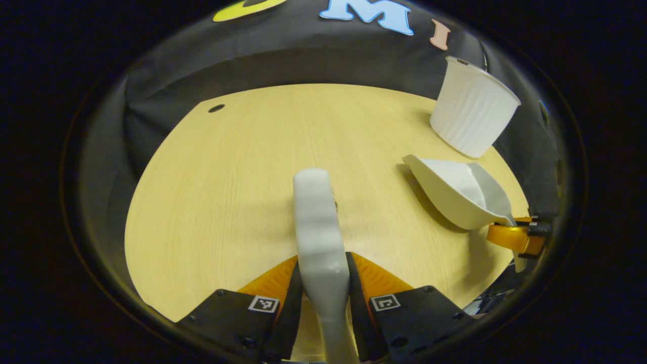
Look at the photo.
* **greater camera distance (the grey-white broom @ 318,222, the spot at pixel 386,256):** The spot at pixel 386,256
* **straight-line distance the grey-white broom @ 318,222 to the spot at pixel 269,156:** 17.7 cm
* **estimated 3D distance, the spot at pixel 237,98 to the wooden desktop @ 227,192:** 44.0 cm
